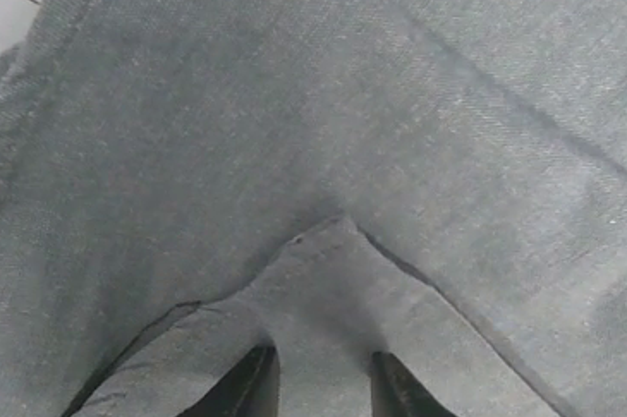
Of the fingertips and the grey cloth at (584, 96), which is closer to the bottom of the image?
the fingertips
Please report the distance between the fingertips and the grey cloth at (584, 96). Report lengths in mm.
~76 mm
